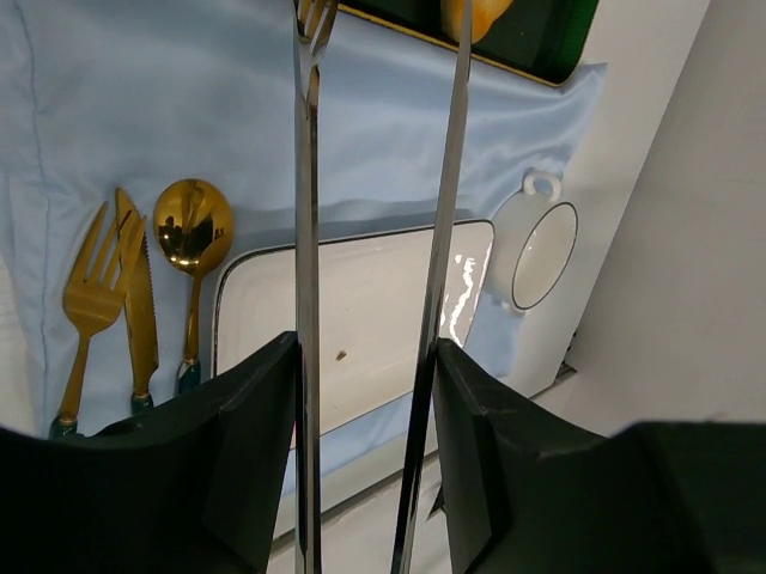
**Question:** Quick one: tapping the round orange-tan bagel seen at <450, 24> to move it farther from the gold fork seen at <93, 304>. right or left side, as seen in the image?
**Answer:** left

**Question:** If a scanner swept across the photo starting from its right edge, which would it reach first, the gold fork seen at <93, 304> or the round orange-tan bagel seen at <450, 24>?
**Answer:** the round orange-tan bagel

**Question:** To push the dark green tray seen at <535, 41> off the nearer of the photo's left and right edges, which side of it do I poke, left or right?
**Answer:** left

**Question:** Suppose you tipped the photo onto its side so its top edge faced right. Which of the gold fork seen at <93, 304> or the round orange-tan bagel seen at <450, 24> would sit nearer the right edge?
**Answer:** the round orange-tan bagel

